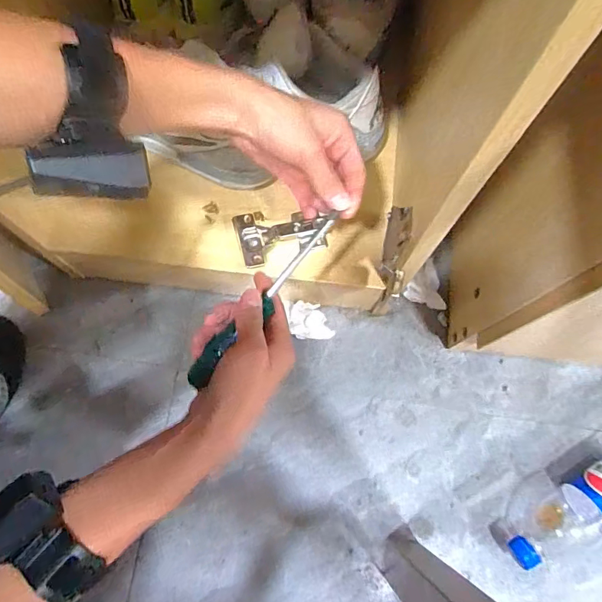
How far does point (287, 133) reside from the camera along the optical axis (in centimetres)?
34.8

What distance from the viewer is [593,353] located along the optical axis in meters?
0.462

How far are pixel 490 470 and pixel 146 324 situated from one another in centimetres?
45.7

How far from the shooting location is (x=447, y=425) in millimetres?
561

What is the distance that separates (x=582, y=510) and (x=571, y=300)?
311 mm

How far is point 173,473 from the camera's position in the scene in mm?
326

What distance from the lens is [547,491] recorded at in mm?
533

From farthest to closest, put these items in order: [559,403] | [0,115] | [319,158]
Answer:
[559,403]
[319,158]
[0,115]

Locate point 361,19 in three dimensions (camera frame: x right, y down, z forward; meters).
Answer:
(0.062, -0.294, 0.478)

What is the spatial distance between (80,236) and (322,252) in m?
0.268

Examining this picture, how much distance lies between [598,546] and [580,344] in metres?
0.265

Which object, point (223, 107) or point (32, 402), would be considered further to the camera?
point (32, 402)

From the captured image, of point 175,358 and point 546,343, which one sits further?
point 175,358

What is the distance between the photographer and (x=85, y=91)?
0.269m

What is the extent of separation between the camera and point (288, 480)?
1.756 feet

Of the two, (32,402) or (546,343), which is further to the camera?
(32,402)

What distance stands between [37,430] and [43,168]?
1.332 feet

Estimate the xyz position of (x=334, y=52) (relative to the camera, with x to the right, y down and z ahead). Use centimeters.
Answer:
(3.5, -26.4, 48.6)

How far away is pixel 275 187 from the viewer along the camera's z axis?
1.730 feet

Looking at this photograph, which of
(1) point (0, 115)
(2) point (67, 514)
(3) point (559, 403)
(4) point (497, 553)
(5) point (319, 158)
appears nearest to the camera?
(1) point (0, 115)

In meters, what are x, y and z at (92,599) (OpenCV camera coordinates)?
(-0.222, 0.317, 0.477)

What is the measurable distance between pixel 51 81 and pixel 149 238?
254 millimetres

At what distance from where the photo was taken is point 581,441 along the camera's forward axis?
1.830 feet
